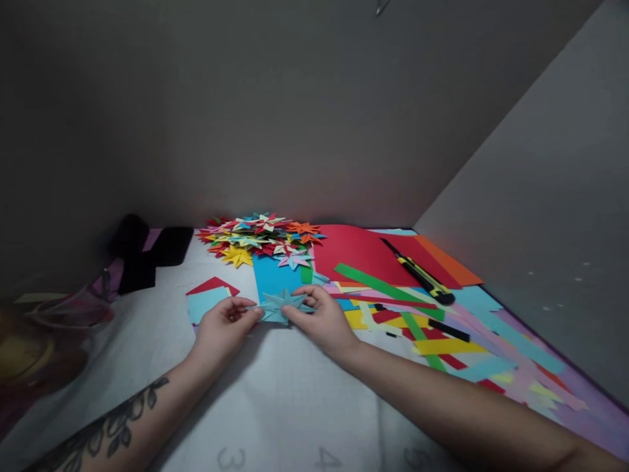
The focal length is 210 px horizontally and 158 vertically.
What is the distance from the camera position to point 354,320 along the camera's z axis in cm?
37.4

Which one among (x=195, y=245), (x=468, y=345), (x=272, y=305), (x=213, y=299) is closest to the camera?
(x=272, y=305)

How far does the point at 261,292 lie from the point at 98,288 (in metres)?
0.311

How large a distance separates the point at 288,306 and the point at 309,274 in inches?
5.66

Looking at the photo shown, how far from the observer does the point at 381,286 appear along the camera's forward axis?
0.447 meters

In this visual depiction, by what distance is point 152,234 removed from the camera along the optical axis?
471mm

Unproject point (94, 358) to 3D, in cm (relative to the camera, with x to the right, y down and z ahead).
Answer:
(-30.7, 23.1, 23.0)

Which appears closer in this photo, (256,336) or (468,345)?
(256,336)

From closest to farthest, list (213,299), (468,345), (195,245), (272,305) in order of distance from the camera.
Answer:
(272,305) < (213,299) < (468,345) < (195,245)

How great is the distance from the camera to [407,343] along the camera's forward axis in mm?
364

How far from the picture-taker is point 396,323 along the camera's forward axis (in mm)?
389

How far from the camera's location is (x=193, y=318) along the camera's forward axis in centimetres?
30.5

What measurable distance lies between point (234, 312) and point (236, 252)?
18.5 cm

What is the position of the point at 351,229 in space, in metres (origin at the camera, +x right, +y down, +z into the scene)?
(0.094, -0.022, 0.594)

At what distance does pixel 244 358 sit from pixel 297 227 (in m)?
0.365

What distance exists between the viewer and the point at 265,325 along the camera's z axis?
1.081 ft

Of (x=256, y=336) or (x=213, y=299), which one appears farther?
(x=213, y=299)

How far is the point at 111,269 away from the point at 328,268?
18.20 inches

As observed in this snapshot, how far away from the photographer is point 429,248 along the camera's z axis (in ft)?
1.982

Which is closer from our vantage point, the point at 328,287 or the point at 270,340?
the point at 270,340

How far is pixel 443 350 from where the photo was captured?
37.0 cm

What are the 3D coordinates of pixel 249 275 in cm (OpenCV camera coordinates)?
(-13.6, 11.0, 41.3)

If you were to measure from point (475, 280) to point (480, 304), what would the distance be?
7.0 cm
